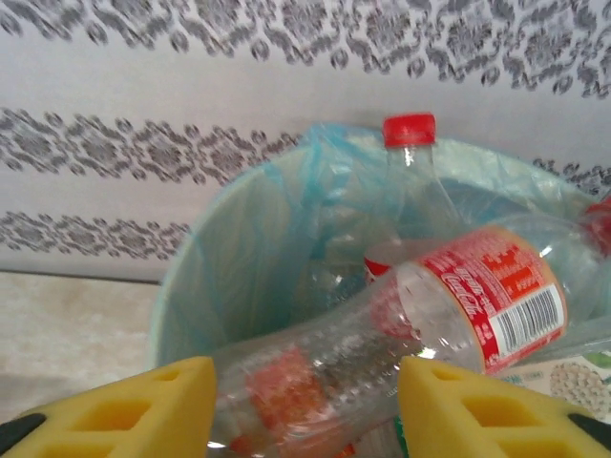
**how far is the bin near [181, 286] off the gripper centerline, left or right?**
Left by 2.1 in

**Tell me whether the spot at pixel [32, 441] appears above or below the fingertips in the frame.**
Below

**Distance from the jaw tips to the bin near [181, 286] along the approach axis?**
About 2.7 in

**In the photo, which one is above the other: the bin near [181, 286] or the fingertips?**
The bin near [181, 286]

